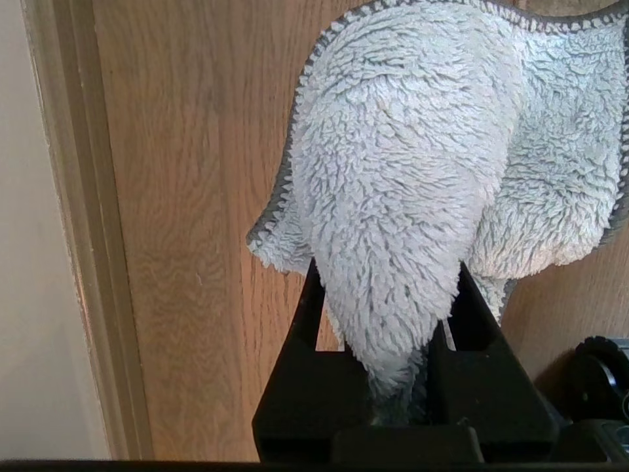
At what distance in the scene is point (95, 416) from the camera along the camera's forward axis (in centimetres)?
50.9

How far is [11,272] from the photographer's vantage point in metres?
0.367

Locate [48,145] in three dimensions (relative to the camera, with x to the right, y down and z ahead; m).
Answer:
(-0.234, -0.079, 0.393)

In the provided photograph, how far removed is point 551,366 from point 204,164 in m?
0.506

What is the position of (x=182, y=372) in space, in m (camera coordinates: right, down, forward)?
(-0.176, 0.183, 0.582)

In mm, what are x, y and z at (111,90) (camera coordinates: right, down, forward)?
(-203, -146, 444)

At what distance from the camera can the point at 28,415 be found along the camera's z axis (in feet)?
1.334

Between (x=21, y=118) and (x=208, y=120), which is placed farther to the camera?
(x=208, y=120)

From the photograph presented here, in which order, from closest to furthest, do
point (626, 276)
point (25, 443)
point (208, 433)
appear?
point (25, 443) < point (626, 276) < point (208, 433)

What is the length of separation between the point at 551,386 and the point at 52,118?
0.649 m

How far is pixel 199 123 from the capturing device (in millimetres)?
454

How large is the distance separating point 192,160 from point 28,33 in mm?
169

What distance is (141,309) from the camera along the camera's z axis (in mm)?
545

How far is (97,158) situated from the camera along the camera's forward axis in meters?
0.443

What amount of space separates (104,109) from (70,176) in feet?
0.271

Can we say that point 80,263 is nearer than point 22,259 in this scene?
No

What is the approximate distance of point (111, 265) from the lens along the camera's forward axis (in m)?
0.482

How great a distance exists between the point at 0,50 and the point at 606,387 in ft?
2.071

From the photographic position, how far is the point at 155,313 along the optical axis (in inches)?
21.51

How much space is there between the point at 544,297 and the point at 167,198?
18.18 inches

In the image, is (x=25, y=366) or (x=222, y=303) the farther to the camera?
(x=222, y=303)

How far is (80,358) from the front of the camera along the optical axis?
47.3 centimetres

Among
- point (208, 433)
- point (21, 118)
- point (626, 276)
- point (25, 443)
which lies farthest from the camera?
point (208, 433)
